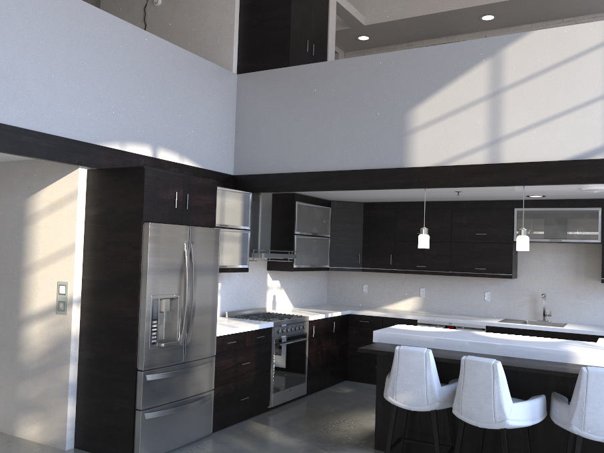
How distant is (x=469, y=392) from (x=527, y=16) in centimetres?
538

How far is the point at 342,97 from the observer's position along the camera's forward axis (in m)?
5.78

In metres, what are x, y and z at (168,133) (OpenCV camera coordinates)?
(-1.24, -0.86, 5.49)

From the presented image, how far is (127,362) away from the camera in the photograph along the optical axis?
4.37m

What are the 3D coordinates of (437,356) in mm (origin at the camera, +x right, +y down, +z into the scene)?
(974, 934, 4219)

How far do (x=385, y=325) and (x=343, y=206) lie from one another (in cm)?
163

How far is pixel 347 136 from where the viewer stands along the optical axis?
573 centimetres

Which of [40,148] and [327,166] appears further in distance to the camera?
[327,166]

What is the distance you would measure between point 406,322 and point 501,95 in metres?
3.06

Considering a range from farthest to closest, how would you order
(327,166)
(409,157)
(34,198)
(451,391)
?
(327,166) > (409,157) > (34,198) > (451,391)

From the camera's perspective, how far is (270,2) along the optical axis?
6.32 meters

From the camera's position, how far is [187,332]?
4.71 m

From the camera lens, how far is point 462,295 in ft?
24.3

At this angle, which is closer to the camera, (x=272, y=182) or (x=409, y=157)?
(x=409, y=157)

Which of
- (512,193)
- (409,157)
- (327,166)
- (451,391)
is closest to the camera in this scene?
(451,391)

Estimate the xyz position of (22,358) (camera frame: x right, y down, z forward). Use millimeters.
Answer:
(-2291, 1086, 4846)

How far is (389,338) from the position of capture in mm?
4788

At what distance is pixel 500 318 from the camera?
7060 millimetres

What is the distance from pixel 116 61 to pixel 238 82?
171cm

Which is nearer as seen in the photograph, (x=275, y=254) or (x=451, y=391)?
(x=451, y=391)

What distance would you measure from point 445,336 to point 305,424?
1.66 meters

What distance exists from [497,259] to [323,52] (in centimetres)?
314

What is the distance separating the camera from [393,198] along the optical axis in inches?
281
